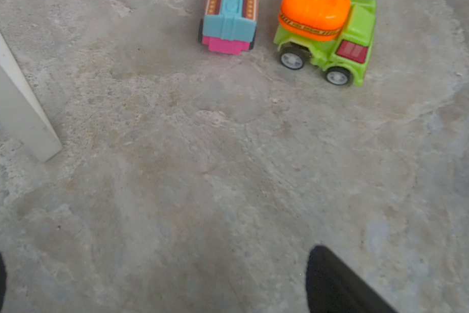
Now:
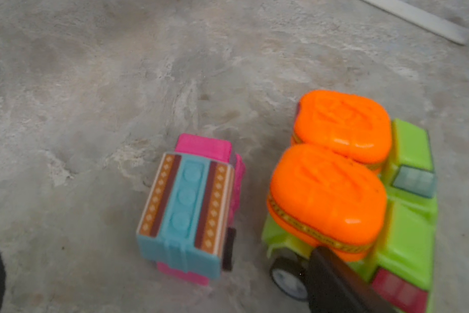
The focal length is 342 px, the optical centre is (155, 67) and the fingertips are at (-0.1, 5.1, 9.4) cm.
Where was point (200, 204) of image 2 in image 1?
out of view
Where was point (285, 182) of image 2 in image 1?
[291, 2]
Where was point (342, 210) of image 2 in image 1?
[325, 12]
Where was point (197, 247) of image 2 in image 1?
[244, 17]
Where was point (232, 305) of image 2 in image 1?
[254, 66]
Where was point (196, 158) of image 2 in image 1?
out of view
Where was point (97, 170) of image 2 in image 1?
[150, 6]
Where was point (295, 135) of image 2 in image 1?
out of view
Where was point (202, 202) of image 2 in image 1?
out of view
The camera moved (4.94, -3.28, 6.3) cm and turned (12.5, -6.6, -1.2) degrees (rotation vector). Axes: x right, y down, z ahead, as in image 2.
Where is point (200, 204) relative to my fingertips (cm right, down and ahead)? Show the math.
Match in image 1: out of view, so can't triangulate
Depth ≈ 10.4 cm
Right of the camera ≈ 1.4 cm
Down from the camera ≈ 3.9 cm
From the fingertips = (right, down, depth) - fingertips = (1.4, 3.9, 10.4) - (-0.1, 5.1, 9.4) = (1.5, -1.2, 1.0) cm
Between the fingers? maybe
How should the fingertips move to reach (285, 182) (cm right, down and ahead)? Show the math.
Match in image 1: (291, 2)
Lens distortion: small, but non-square pixels can throw off triangulation
Depth ≈ 10.1 cm
Right of the camera ≈ 3.9 cm
Down from the camera ≈ 3.2 cm
From the fingertips = (right, down, depth) - fingertips = (3.9, 3.2, 10.1) - (-0.1, 5.1, 9.4) = (4.0, -1.9, 0.7) cm
Between the fingers? maybe
